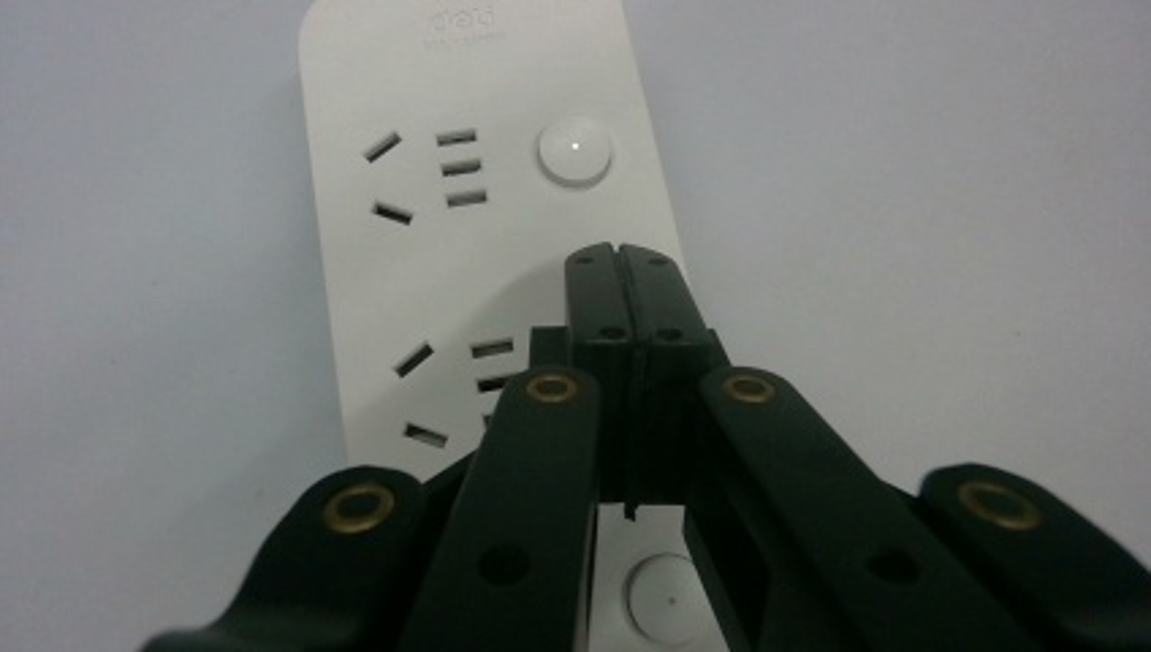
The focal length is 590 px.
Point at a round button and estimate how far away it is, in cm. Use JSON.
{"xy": [579, 150], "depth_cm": 11.9}
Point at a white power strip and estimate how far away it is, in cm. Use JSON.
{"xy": [476, 205], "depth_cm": 11.7}
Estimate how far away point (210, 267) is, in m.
0.14
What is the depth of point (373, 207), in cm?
11.6
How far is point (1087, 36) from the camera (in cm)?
16.7
